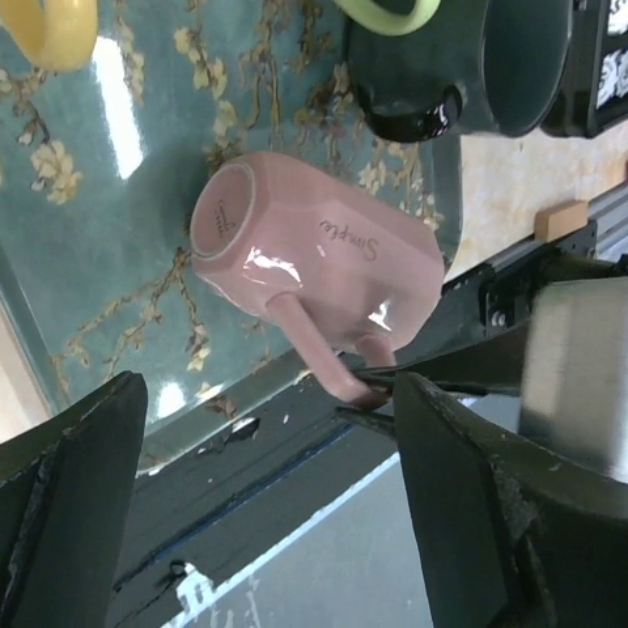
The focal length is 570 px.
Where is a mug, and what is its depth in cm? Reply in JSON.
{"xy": [318, 258], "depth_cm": 24.5}
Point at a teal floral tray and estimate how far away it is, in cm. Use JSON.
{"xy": [80, 151], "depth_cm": 24.3}
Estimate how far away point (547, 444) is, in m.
0.118
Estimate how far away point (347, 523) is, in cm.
45.0
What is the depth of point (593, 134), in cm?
42.1
